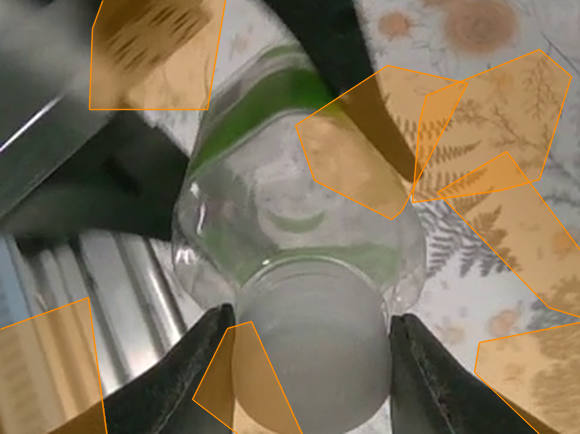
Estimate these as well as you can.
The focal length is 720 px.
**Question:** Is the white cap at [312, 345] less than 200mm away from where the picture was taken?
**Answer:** Yes.

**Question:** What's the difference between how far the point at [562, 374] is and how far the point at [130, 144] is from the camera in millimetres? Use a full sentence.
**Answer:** Seen from the camera, the point at [562, 374] lies further off than the point at [130, 144] by about 164mm.

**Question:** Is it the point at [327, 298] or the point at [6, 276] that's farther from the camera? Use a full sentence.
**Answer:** Ranking the point at [327, 298] and the point at [6, 276] by depth, the farther comes out as the point at [6, 276].

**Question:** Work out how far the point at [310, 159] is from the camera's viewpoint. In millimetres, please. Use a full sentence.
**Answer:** The depth of the point at [310, 159] is 172mm.

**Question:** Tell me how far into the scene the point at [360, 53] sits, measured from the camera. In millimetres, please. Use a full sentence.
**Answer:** In camera coordinates, the point at [360, 53] has a depth of 182mm.

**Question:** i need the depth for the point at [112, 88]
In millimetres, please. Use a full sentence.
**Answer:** From the viewpoint of this photo, the point at [112, 88] is 99mm away.

